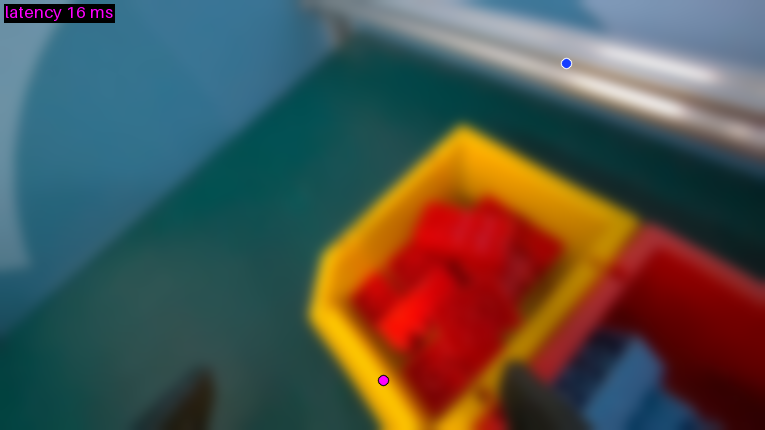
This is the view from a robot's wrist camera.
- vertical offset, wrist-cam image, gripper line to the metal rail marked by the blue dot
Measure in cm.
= up: 7.8
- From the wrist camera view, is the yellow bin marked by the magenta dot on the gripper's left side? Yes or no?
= No
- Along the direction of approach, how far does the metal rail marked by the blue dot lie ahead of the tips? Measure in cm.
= 19.8
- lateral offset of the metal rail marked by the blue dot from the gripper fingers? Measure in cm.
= right: 17.8
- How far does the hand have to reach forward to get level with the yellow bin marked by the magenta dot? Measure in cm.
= 6.8
